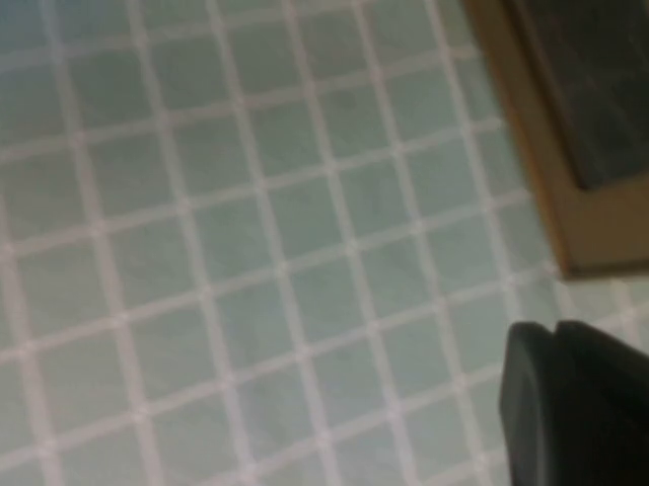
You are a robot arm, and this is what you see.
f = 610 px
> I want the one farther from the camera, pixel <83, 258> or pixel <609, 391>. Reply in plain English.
Probably pixel <83, 258>.
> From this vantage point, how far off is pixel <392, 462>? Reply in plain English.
Depth: 31.9 cm.
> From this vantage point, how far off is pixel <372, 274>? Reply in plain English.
Approximately 33.1 cm.
